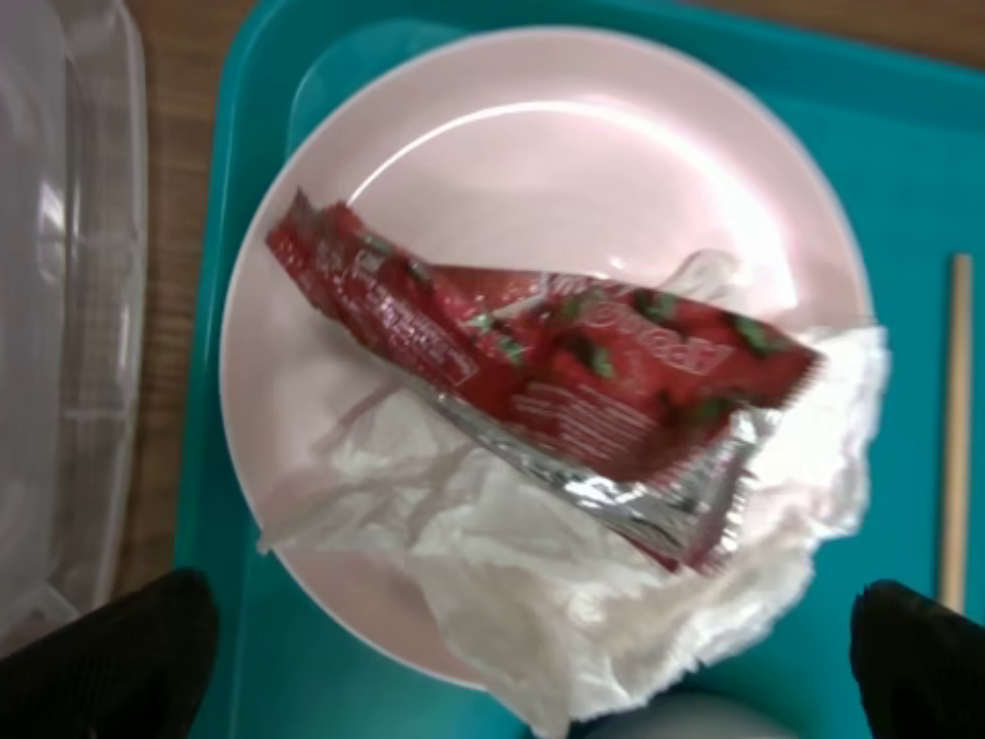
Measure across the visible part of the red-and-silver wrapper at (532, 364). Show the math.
Physical span ≈ 12.4 cm
Edges: (274, 252), (750, 459)
Apparent span = √((750 − 274)² + (459 − 252)²) = 519 px
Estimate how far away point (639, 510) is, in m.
0.14
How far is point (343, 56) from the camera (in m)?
0.19
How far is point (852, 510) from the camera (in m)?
0.20
